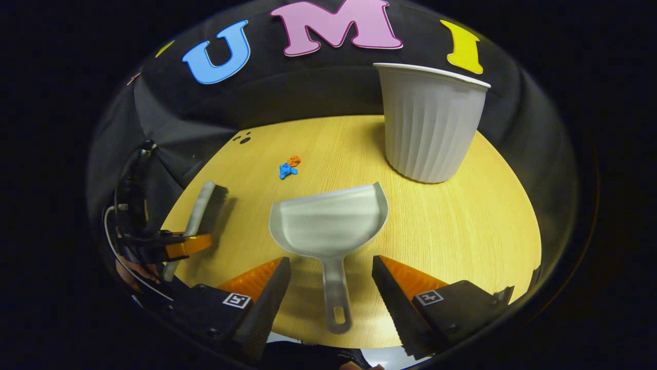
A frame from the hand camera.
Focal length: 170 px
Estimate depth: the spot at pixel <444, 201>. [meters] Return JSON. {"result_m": 0.252}
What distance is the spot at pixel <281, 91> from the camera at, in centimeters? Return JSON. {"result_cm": 48.5}
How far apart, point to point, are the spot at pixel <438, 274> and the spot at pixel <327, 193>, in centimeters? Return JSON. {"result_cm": 25.2}
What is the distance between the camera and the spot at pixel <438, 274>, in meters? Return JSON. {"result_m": 0.169}
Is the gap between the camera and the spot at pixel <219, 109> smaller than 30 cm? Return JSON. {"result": false}
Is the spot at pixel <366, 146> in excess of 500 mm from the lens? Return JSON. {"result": false}
